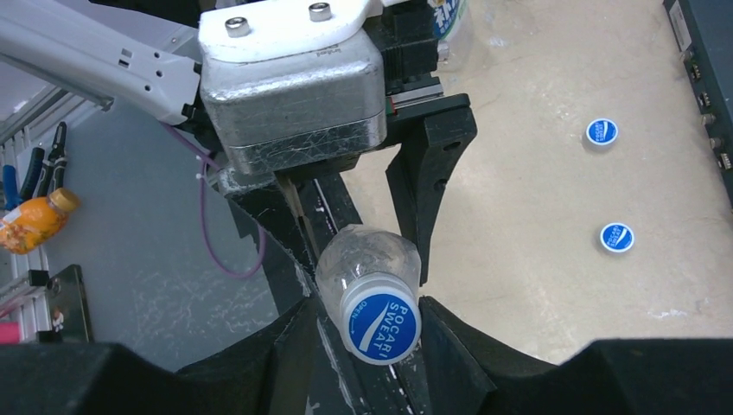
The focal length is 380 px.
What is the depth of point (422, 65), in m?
0.097
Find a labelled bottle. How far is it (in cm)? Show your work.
Position in the image: (34, 220)
Endpoints: (26, 202), (49, 237)
Span in the image = √((49 − 26)² + (237 − 202)²) = 42 px
Physical span ≈ 6.5 cm
Depth = focal length × physical span ÷ span in the image = 380 × 6.5 ÷ 42 = 58.8 cm
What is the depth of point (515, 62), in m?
0.442
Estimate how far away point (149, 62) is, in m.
0.361
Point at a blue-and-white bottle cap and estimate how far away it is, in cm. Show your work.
Position in the image: (617, 233)
Endpoints: (617, 223), (617, 252)
Span in the image = 252 − 223 = 29 px
Physical span ≈ 2.8 cm
Depth = focal length × physical span ÷ span in the image = 380 × 2.8 ÷ 29 = 36.7 cm
